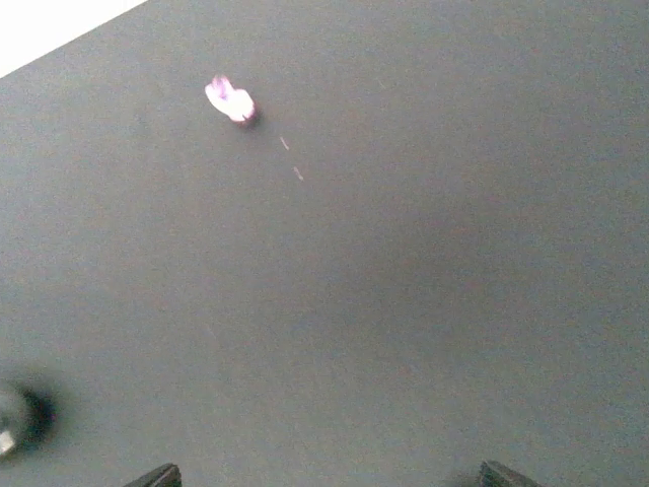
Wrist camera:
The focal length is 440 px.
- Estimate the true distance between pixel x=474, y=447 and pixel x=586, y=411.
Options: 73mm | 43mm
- 43mm
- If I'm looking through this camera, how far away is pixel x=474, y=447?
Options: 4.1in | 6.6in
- 6.6in
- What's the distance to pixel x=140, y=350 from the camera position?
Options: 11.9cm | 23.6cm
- 23.6cm
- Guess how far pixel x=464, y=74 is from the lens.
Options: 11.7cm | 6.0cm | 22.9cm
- 22.9cm
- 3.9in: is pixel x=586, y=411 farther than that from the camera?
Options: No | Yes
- Yes
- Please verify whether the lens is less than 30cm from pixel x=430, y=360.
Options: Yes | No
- Yes
